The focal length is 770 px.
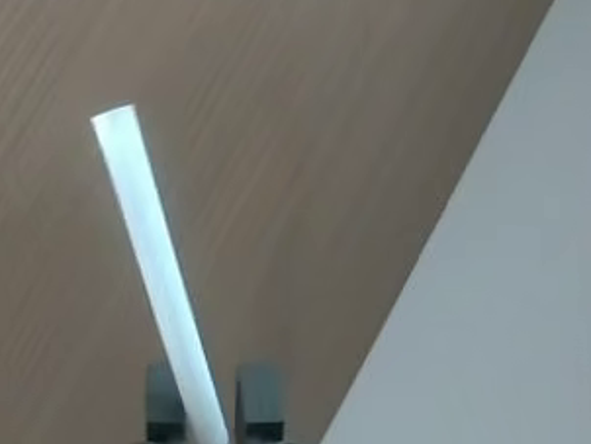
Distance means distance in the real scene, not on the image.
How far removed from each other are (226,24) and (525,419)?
0.51 m

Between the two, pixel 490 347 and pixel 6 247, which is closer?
pixel 6 247

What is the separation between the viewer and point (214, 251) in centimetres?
53.5

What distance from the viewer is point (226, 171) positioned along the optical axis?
51.1 cm

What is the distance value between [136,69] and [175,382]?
0.916ft

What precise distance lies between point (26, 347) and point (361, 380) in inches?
19.36

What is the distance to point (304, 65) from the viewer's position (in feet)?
1.78

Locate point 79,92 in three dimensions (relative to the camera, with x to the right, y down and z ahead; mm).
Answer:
(-110, -66, 382)

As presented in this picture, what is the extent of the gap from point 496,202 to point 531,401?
0.21m

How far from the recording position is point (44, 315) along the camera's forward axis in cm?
41.9

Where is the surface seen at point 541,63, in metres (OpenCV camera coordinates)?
(0.264, -0.173, 0.887)

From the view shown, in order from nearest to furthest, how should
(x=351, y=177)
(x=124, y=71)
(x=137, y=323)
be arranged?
(x=124, y=71), (x=137, y=323), (x=351, y=177)

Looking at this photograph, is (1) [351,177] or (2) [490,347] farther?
(2) [490,347]

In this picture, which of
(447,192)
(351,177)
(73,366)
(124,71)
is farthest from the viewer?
(447,192)

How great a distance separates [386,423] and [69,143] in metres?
0.54

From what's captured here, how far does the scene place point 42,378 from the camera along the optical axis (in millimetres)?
437

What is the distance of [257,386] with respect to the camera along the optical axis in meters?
0.17

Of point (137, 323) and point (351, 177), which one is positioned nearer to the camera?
point (137, 323)

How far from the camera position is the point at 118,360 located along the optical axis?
19.29 inches

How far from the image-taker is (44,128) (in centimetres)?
37.1

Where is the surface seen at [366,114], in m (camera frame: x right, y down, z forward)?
(0.056, -0.088, 0.644)

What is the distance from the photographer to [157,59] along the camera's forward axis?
1.380 ft

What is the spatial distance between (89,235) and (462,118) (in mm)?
502
